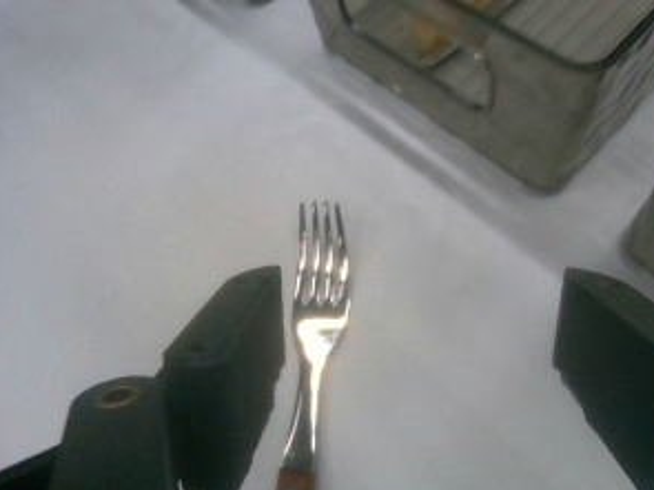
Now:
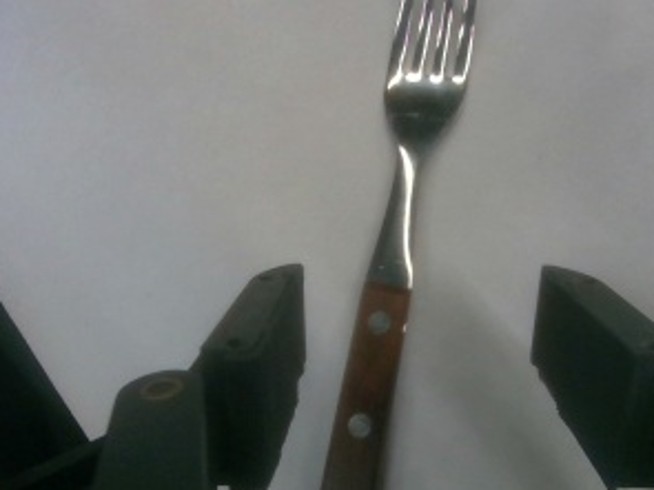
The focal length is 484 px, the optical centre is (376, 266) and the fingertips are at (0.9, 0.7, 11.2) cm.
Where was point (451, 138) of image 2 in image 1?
[341, 346]
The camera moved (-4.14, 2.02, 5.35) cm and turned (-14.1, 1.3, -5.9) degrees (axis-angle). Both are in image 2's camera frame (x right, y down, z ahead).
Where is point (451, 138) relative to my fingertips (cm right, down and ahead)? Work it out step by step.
Match in image 1: (341, 346)
Lens distortion: small
Corrected for the turn = (341, 346) rotated by (14.1, -1.3, 5.9) degrees = (328, 222)
Shift in x = 328 − 451 = -123 px
Pixels from centre = 328 − 376 = -48 px
Depth = (focal length × move right − pixels from centre × move ahead) / shift = (484 × (-4.14) − (-48) × 5.35) / (-123) = (-2003.76 − (-256.8)) / (-123) = -1746.96 / (-123) = 14.2 cm
Right of the camera = (x − centre x) × depth / focal length = (451 − 376) × 14.2 / 484 = 2.2 cm
Down from the camera = (y − centre y) × depth / focal length = (138 − 266) × 14.2 / 484 = -3.8 cm
From the fingertips = (right, down, depth) − fingertips = (2.2, -3.8, 14.2) − (0.9, 0.7, 11.2) = (1.3, -4.5, 3.0) cm
Would closing now pinch that exact spot? no
